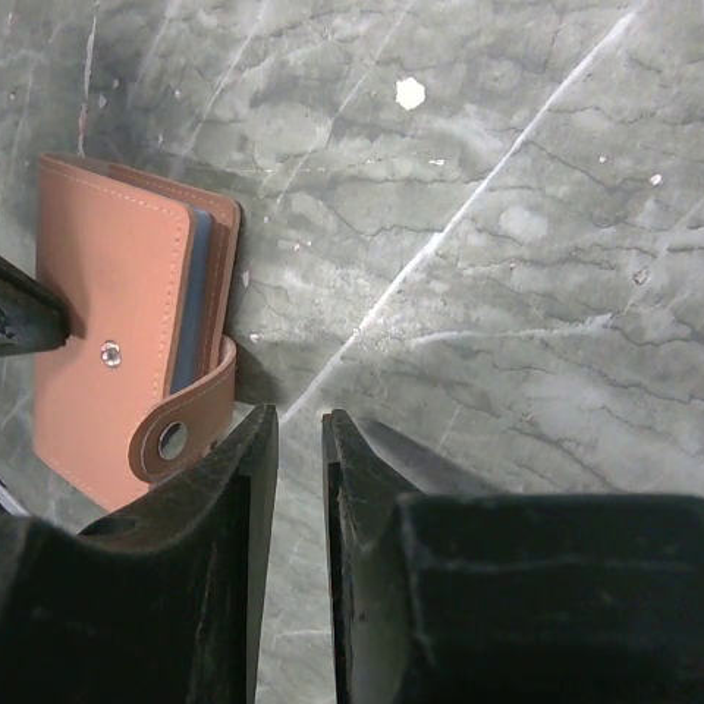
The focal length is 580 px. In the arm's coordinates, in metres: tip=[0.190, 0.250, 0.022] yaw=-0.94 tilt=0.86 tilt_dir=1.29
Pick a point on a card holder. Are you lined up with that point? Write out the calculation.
Card holder: at (116, 233)
Where the gripper would land if lowered straight down: (337, 400)
Gap right in the image ≈ -0.061 m
Gap up in the image ≈ 0.044 m
Image right, in the arm's axes = (cos(yaw), sin(yaw)) = (cos(-0.94), sin(-0.94)) = (0.590, -0.808)
Image up, in the arm's axes = (-sin(yaw), cos(yaw)) = (0.808, 0.590)
Move = gap right · image right + gap up · image up = -0.061 · (0.590, -0.808) + 0.044 · (0.808, 0.590) = (0.000, 0.075) m
Target = tip + move = (0.190, 0.250) + (0.000, 0.075) = (0.190, 0.325) m
Length of the move = √(0.000² + 0.075²) = 0.075 m
Lined up (within 0.02 m)? 0.075 ≥ 0.02, so no
